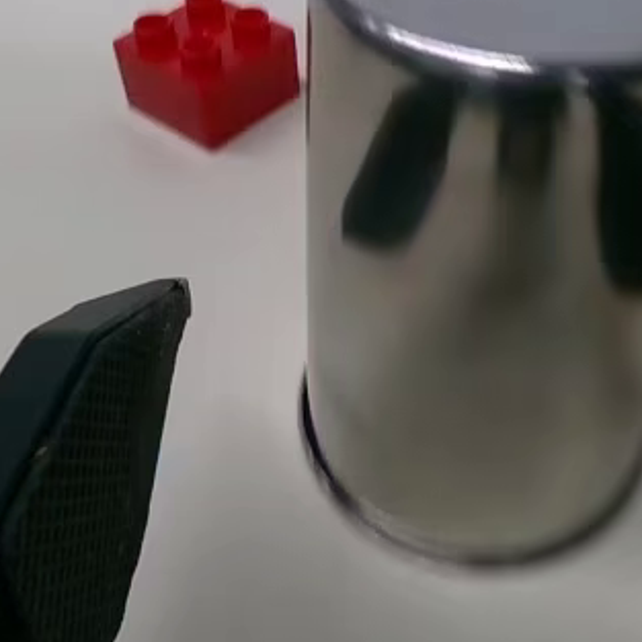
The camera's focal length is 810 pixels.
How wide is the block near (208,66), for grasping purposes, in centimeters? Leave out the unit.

4

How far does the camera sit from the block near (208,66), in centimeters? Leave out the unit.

19

